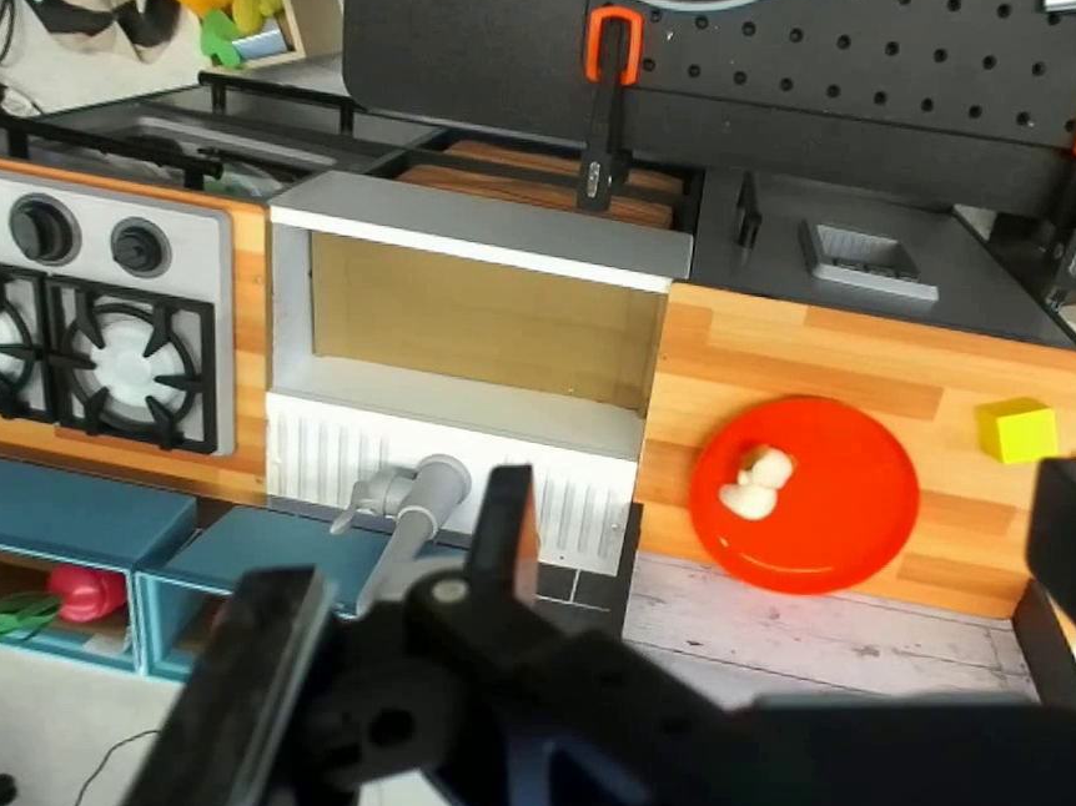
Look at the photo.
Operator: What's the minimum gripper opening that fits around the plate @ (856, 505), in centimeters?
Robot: 19.0 centimeters
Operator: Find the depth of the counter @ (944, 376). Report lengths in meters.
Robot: 0.715 meters
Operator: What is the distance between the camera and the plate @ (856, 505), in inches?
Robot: 30.1 inches
